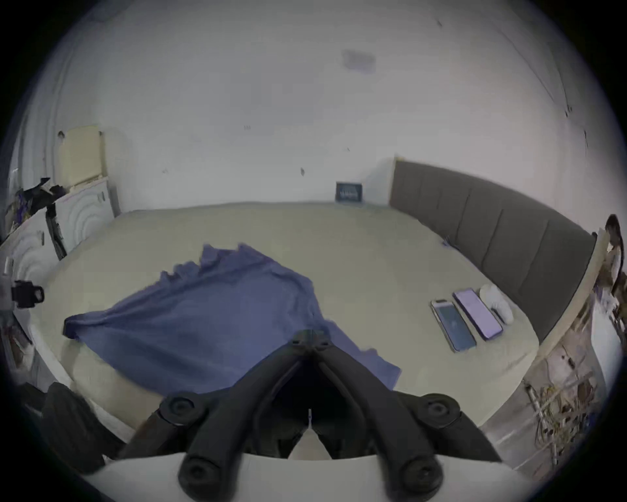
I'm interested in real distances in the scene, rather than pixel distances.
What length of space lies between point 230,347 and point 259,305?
11.3cm

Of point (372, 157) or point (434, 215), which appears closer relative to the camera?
point (434, 215)

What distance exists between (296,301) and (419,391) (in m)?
0.281

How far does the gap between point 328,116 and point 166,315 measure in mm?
1193

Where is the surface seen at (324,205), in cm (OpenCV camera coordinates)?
(6.2, -26.1, 103.1)

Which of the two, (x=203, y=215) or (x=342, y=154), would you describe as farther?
(x=342, y=154)

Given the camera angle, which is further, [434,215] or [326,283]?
[434,215]

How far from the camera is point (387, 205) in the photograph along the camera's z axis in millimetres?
1096

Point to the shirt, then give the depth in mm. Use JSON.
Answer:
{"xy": [211, 315], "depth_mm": 304}

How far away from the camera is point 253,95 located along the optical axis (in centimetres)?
79.9

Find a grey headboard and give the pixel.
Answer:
(492,223)

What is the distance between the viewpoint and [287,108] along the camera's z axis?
870mm

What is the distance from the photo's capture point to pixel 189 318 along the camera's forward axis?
0.285 metres

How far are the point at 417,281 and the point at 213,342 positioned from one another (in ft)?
1.546

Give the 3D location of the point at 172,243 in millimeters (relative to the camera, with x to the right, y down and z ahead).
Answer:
(-522, -30, 561)

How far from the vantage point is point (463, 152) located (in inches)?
40.84

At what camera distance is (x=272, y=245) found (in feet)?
1.897

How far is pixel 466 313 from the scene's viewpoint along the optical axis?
0.318 metres

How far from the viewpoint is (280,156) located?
101.1 centimetres
